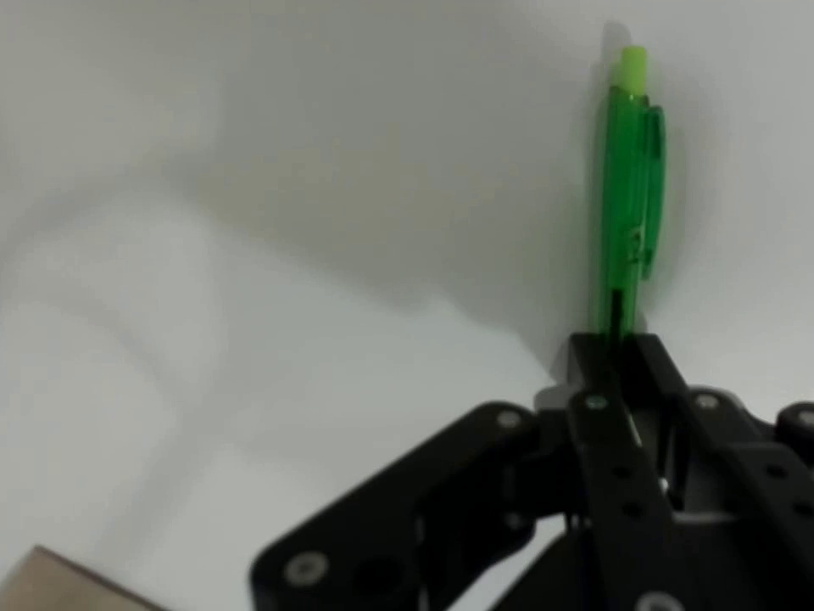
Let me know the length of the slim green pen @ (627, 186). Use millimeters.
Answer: 71
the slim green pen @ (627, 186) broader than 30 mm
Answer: No
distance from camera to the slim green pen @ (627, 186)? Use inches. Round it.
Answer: 6
